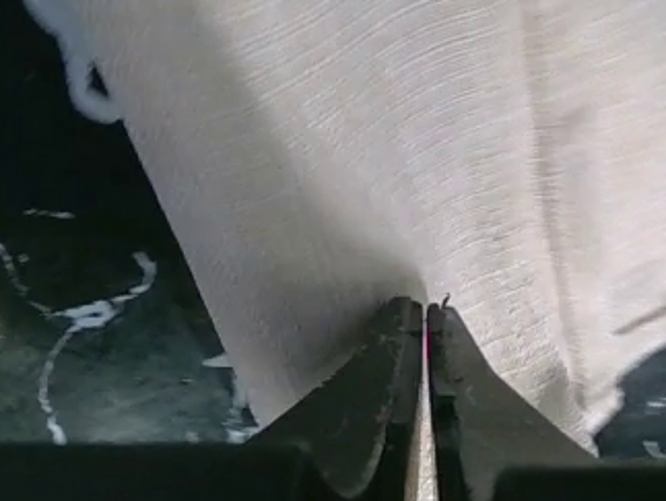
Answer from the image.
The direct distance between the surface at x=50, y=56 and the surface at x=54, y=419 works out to 6 cm.
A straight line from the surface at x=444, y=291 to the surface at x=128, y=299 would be 6 cm long.
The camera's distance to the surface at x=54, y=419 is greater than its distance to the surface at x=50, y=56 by 3 cm.
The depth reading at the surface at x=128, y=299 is 14 cm.
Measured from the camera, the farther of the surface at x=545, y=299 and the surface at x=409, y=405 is the surface at x=545, y=299.
